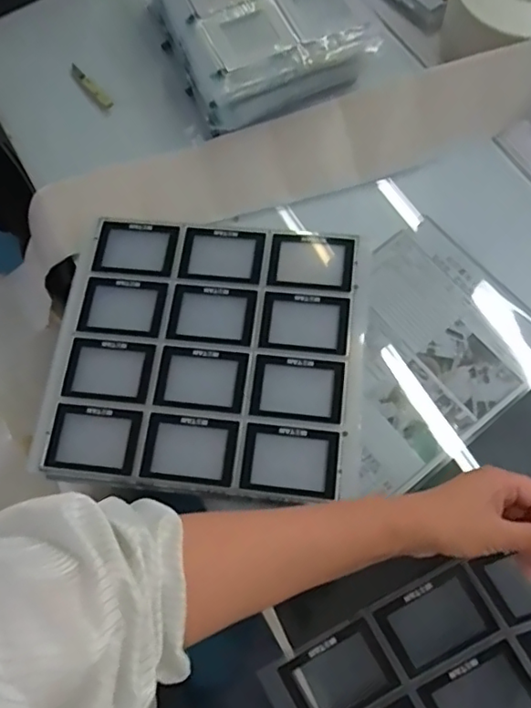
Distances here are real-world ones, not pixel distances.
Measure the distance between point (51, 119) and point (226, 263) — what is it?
25.68 inches

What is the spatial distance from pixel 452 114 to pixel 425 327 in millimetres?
245

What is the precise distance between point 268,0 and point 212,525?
0.554 metres

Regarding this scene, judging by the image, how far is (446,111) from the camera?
0.621m

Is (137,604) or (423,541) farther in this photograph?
(423,541)

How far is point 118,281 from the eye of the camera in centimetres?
58.1

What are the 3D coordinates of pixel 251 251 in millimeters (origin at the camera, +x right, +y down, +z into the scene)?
(-15, -107, 584)

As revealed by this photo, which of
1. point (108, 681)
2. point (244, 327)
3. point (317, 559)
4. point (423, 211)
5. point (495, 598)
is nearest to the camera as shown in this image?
point (108, 681)

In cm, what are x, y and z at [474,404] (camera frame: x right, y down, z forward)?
(21.1, 5.1, 56.5)

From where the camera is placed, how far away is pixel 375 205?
0.630m

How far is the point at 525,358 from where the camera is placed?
1.909 feet

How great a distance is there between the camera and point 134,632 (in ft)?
0.964

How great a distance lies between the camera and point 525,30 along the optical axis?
596 mm

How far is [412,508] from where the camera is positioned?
41.0 centimetres

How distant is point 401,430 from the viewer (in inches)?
22.07

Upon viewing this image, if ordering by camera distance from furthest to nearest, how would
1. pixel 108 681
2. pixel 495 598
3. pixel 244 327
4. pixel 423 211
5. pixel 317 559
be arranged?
pixel 423 211
pixel 244 327
pixel 495 598
pixel 317 559
pixel 108 681

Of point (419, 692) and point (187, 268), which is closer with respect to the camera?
point (419, 692)

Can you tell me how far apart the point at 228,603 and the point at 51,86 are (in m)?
0.919

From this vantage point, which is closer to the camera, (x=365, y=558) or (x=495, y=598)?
(x=365, y=558)

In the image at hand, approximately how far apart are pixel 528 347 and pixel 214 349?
328 millimetres

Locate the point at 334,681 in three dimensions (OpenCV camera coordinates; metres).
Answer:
(0.057, 0.274, 0.466)

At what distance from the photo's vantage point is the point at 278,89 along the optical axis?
61.8cm

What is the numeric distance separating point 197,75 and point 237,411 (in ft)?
1.234
